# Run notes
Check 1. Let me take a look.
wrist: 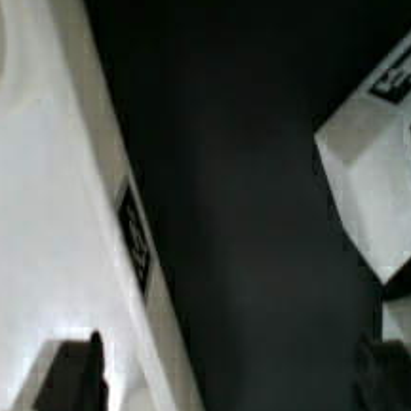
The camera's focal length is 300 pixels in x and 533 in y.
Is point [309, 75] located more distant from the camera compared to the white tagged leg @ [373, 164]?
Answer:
yes
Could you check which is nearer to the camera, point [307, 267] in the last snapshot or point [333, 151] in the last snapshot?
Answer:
Looks like point [333, 151] in the last snapshot.
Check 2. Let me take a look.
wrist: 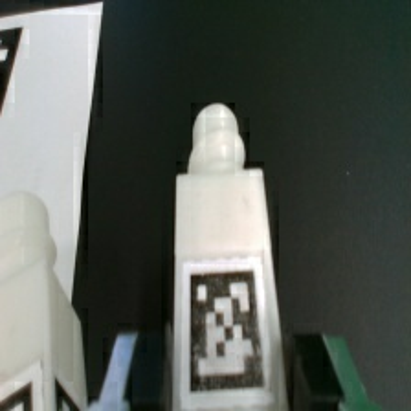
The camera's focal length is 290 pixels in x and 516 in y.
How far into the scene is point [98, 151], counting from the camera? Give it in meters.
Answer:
Roughly 0.152 metres.
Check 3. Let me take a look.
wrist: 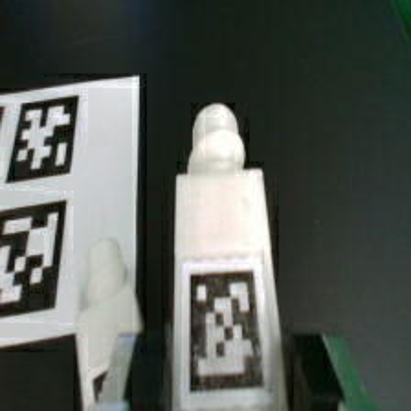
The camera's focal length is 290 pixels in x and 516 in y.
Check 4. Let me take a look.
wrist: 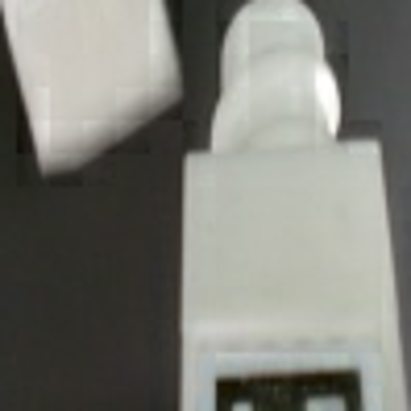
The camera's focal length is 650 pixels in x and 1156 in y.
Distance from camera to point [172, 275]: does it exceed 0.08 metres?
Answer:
yes
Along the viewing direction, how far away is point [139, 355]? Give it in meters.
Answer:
Looks like 0.169 metres.
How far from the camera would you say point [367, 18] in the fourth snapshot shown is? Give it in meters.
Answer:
Approximately 0.166 metres.
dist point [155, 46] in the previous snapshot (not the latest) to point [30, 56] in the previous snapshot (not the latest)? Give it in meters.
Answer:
Roughly 0.114 metres in a straight line.
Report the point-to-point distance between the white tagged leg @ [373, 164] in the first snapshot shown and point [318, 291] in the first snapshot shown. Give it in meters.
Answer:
They're about 0.050 metres apart.
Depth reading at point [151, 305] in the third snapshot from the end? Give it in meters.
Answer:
Approximately 0.121 metres.
